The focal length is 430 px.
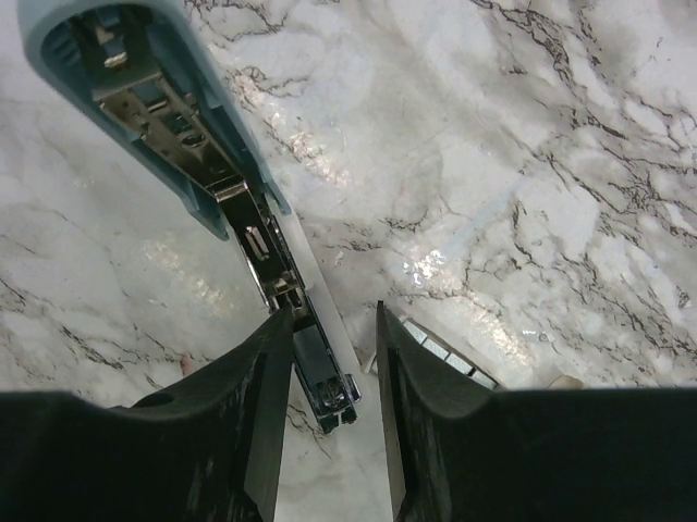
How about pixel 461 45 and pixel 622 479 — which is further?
pixel 461 45

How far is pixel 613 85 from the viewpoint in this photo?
0.190 meters

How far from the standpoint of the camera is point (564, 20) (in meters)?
0.186

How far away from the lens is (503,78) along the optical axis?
0.611 feet

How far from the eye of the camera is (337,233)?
18.7cm

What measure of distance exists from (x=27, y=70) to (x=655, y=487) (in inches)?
9.15

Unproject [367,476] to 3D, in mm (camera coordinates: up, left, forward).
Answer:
(-98, -7, 196)

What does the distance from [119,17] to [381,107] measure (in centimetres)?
12.4

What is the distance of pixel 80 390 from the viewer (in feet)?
0.607

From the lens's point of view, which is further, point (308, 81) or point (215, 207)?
point (308, 81)

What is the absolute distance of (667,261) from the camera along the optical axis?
0.197 meters

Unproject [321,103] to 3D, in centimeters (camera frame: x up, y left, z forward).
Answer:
(6.8, 1.3, 18.3)

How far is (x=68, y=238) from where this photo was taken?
0.180 metres

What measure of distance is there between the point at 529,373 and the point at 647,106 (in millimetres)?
133

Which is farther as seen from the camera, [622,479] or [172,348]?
[172,348]

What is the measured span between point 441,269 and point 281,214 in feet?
0.244

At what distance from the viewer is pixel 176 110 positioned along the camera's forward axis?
8.9cm

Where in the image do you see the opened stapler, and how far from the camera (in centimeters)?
[153, 87], 8.0 centimeters
